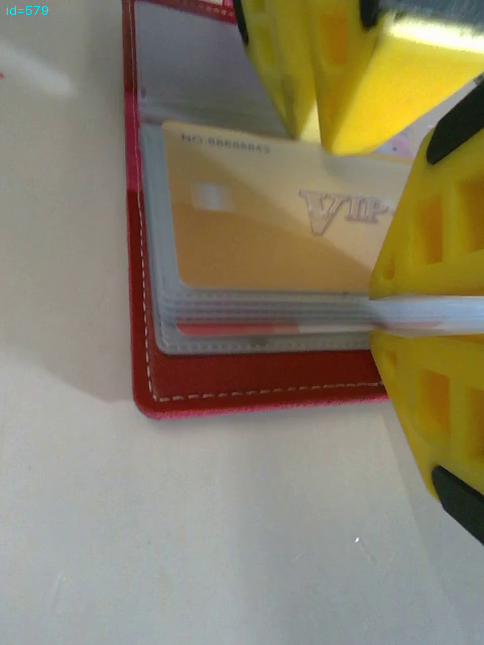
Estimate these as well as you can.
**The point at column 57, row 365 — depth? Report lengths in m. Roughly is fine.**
Roughly 0.08 m

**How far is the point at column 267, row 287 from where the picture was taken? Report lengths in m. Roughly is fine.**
Roughly 0.09 m

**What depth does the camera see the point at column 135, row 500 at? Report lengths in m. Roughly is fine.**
Roughly 0.07 m

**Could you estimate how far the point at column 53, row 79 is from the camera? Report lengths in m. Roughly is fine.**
Roughly 0.12 m

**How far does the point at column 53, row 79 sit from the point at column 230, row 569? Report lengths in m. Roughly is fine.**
Roughly 0.14 m

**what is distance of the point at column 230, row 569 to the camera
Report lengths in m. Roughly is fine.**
Roughly 0.07 m

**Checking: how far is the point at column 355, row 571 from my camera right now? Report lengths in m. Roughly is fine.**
Roughly 0.07 m

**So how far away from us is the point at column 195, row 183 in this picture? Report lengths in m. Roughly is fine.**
Roughly 0.09 m

